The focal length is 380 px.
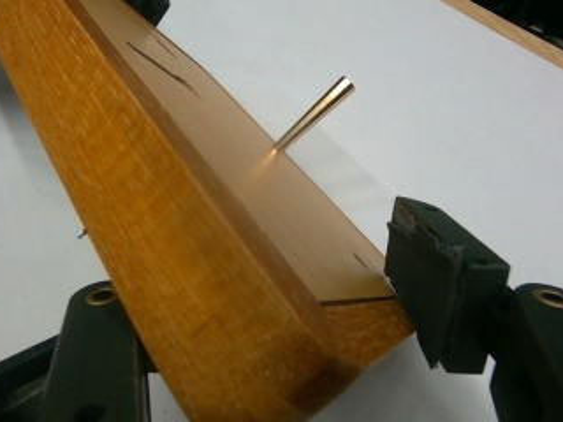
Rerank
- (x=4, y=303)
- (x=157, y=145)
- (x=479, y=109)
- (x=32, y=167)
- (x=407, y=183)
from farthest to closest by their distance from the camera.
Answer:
(x=479, y=109) → (x=407, y=183) → (x=32, y=167) → (x=4, y=303) → (x=157, y=145)

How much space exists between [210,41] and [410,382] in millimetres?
233

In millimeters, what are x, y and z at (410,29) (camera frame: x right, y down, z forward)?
(104, -147, 313)

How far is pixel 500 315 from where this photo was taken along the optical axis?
0.07 m

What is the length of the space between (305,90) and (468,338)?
189 mm

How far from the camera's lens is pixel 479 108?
0.25 meters

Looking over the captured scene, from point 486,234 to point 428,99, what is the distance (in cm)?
10.7

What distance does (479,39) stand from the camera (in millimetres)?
319

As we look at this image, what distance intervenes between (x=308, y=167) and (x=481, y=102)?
0.14 meters

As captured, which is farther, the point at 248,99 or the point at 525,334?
the point at 248,99

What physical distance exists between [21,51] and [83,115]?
26mm

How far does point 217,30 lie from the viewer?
267mm

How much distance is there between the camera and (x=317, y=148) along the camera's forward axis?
20.5cm

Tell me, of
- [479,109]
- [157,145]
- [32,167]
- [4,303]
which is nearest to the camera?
[157,145]

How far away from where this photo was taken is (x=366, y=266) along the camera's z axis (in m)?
0.11

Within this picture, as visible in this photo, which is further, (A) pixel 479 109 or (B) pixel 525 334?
(A) pixel 479 109

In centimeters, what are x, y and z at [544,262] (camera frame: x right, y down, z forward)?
(12.0, 2.4, 18.0)

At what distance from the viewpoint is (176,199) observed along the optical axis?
0.189ft

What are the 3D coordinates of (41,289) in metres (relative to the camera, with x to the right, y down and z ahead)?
(-0.089, 0.029, 0.136)

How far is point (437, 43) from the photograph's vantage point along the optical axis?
0.30m

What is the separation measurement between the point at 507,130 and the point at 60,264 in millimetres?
256

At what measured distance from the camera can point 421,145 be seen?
0.724ft

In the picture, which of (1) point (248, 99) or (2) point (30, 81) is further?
(1) point (248, 99)
